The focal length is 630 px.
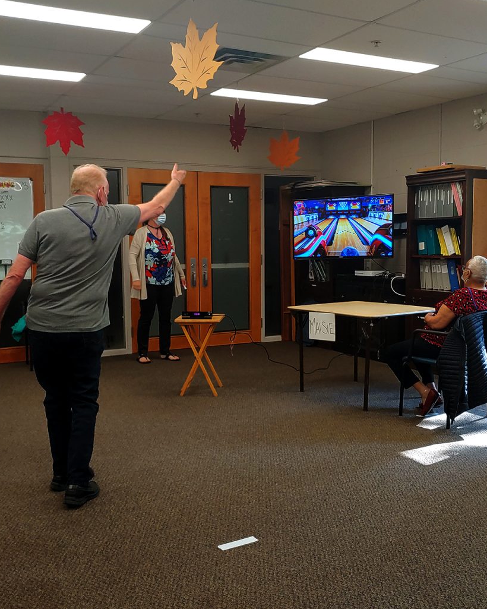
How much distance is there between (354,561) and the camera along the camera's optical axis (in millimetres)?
2425

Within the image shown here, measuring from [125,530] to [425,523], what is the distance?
4.28 ft

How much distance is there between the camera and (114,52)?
4482 mm

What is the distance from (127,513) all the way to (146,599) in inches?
29.5

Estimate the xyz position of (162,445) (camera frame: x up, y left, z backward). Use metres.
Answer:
(-0.86, 0.50, -3.89)

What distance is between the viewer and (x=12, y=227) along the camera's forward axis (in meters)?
6.50

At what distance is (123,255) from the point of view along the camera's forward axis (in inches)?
275

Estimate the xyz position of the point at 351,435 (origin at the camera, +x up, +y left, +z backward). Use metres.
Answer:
(-0.84, -0.69, -4.05)

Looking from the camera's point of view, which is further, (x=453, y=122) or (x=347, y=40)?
(x=453, y=122)

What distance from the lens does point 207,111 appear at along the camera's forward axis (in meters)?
6.61

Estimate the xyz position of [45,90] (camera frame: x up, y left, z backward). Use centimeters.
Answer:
(188, 174, -559)

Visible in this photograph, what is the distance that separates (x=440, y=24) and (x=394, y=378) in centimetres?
301

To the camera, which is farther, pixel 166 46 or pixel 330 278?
pixel 330 278

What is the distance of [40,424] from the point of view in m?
4.35

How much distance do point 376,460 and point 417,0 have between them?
260 centimetres

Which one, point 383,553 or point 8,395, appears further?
point 8,395

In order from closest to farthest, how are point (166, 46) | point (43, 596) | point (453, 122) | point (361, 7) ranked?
point (43, 596)
point (361, 7)
point (166, 46)
point (453, 122)

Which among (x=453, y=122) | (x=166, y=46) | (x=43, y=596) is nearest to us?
(x=43, y=596)

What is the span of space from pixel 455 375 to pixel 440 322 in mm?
426

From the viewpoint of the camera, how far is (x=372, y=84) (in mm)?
5501

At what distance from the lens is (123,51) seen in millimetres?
4450

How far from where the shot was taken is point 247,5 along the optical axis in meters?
3.60

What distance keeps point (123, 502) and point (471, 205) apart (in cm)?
404
